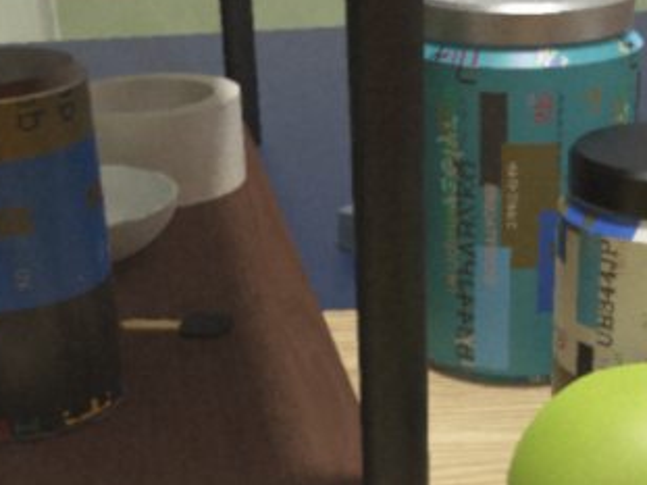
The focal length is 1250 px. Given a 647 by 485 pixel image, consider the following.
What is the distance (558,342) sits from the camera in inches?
16.09

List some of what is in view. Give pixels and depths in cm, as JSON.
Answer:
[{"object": "can", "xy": [7, 240], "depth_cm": 39.5}]

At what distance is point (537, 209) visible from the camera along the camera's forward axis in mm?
453

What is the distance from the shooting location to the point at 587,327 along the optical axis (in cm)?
39.0

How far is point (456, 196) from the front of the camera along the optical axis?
461 millimetres

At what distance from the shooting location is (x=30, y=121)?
1.272ft
